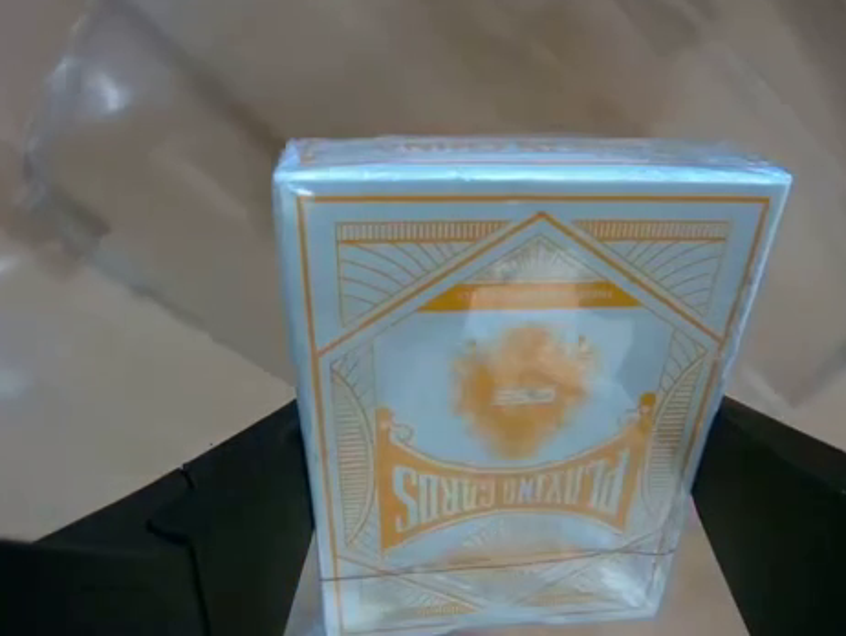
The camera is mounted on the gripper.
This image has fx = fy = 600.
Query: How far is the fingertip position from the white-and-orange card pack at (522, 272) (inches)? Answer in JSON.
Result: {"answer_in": 1.6}
